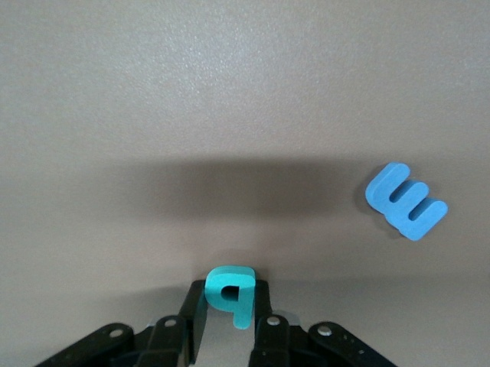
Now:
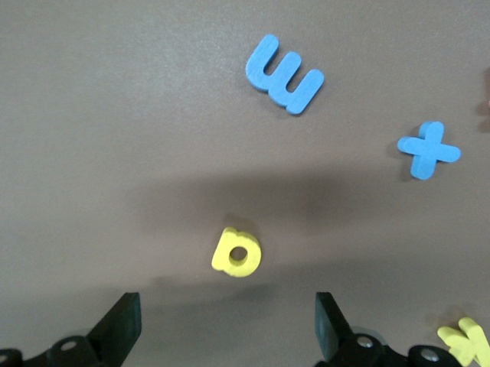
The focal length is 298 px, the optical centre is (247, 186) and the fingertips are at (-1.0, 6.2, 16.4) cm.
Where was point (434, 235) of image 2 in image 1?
out of view
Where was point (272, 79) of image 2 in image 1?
[396, 207]
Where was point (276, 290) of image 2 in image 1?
out of view
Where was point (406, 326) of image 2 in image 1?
out of view
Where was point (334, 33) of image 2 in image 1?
[468, 168]
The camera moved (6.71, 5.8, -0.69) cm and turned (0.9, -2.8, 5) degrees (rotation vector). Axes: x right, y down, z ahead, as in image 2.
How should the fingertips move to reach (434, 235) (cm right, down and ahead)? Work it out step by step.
In image 1: out of view, so can't triangulate
Estimated depth ~ 16.7 cm
Right of the camera = (x - centre x) * depth / focal length = (434 - 247) * 16.7 / 298 = 10.5 cm
Down from the camera = (y - centre y) * depth / focal length = (235 - 186) * 16.7 / 298 = 2.7 cm
Offset = (right, down, depth) - fingertips = (10.5, 2.7, 16.7) - (-1.0, 6.2, 16.4) = (11.5, -3.5, 0.3) cm
If I closed now, would that point be between the fingertips? no
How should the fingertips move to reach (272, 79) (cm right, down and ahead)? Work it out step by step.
In image 1: (396, 207)
Lens distortion: small
Without the rotation = (396, 207) rotated by (-0.9, 2.8, -5) degrees = (416, 198)
Disparity in x = 416 - 272 = 144 px
Pixels from centre = 416 - 247 = 169 px
Depth = (focal length * move right - pixels from centre * move ahead) / disparity = (298 * 6.71 - 169 * (-0.69)) / 144 = (1999.58 - (-116.61)) / 144 = 2116.19 / 144 = 14.7 cm
Right of the camera = (x - centre x) * depth / focal length = (272 - 247) * 14.7 / 298 = 1.2 cm
Down from the camera = (y - centre y) * depth / focal length = (79 - 186) * 14.7 / 298 = -5.3 cm
Offset = (right, down, depth) - fingertips = (1.2, -5.3, 14.7) - (-1.0, 6.2, 16.4) = (2.2, -11.5, -1.7) cm
If I closed now, would that point be between the fingertips? no
